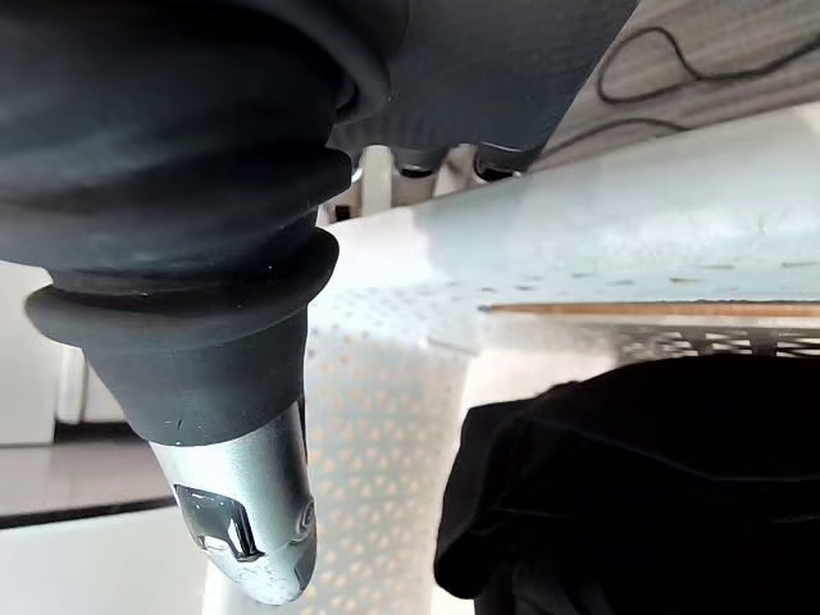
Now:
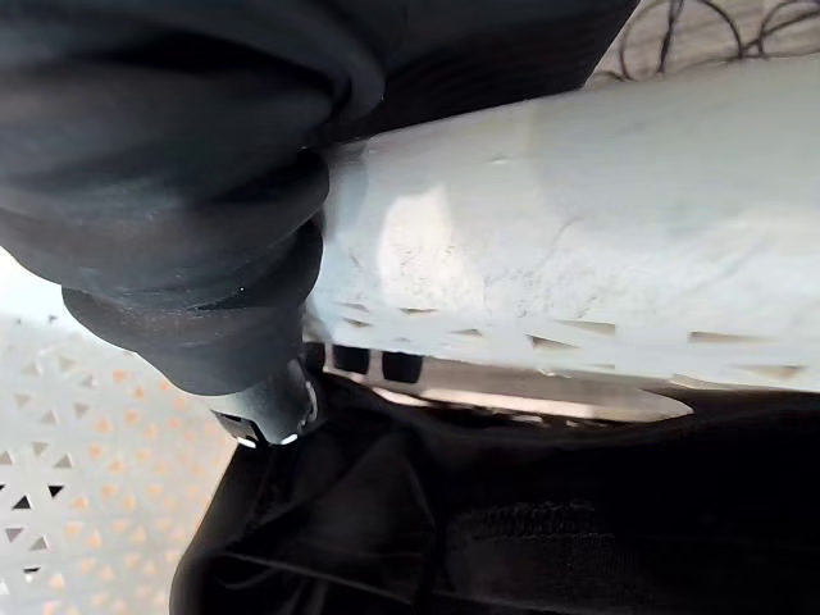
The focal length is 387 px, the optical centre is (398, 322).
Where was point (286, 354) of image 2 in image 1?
on the gripper
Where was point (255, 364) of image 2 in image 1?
on the gripper
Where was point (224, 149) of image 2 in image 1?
on the gripper
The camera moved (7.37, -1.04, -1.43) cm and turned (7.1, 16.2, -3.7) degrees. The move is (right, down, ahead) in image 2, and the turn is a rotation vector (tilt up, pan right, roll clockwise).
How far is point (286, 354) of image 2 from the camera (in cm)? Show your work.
In image 1: it moves with the camera, so can't triangulate
Depth by eye ≈ 7.7 cm
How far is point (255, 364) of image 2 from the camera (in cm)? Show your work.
In image 1: it moves with the camera, so can't triangulate
Depth by eye ≈ 7.5 cm
